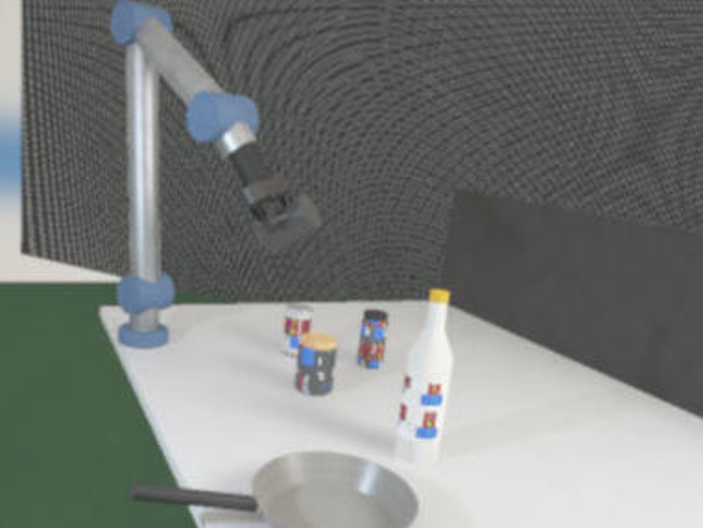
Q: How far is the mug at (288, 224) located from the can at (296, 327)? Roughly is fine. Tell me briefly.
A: About 0.4 metres.
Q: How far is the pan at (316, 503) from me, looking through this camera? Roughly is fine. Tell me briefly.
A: Roughly 1.0 metres.
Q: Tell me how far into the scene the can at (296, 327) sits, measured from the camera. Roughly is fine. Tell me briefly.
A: Roughly 1.6 metres from the viewpoint.
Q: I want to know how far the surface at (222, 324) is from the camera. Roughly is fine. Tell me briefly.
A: Depth: 1.8 metres.
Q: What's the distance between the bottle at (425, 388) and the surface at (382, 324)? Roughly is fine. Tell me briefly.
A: Estimated: 0.5 metres.
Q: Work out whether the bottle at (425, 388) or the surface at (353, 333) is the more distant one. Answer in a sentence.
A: I think the surface at (353, 333).
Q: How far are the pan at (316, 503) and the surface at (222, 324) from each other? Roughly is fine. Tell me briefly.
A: Roughly 0.9 metres.
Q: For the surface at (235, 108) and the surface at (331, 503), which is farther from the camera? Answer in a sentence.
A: That's the surface at (235, 108).
